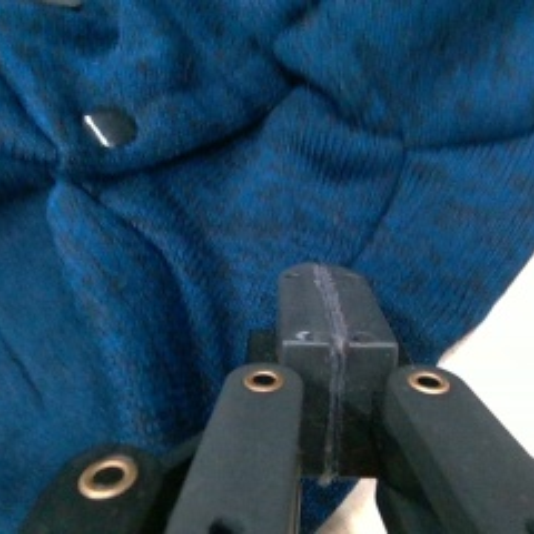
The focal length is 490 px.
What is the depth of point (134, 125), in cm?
15.8
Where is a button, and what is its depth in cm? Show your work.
Pixel: (107, 125)
Edge pixels: (91, 131), (135, 126)
Size in pixels = sqrt((135 - 91)^2 + (131 - 126)^2) = 44 px
True size ≈ 1.4 cm
Depth = focal length * true size / size in pixels = 490 * 1.4 / 44 = 15.6 cm
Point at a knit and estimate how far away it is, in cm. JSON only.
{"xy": [18, 334], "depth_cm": 13.2}
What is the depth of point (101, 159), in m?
0.152
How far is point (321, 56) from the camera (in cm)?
15.8
